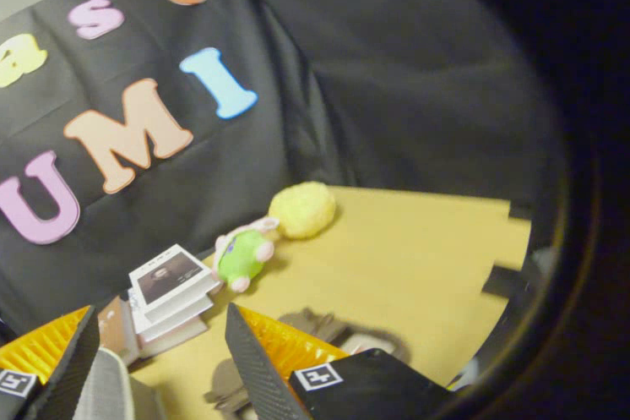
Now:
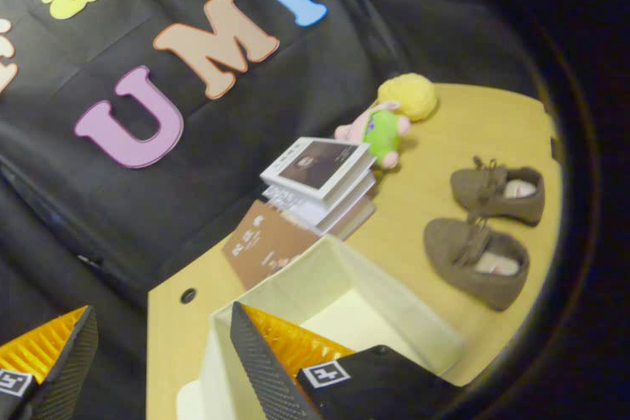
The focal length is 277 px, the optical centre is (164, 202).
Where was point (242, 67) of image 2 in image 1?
[145, 163]
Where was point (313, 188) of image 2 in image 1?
[145, 302]
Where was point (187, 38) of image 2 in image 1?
[97, 128]
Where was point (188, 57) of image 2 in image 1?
[93, 149]
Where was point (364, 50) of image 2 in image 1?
[285, 146]
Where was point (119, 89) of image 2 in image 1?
[28, 169]
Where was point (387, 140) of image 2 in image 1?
[240, 265]
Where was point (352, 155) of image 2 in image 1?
[192, 277]
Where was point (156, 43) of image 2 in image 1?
[66, 130]
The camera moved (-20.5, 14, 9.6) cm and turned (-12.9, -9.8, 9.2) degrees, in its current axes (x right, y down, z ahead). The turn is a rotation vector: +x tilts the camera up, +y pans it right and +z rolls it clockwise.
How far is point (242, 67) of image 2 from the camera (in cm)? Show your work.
Same point in image 1: (145, 163)
Lens distortion: too large to triangulate
Depth by eye ≈ 75.5 cm
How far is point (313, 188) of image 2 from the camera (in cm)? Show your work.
Same point in image 1: (145, 302)
Lens distortion: too large to triangulate
Depth by eye ≈ 48.8 cm
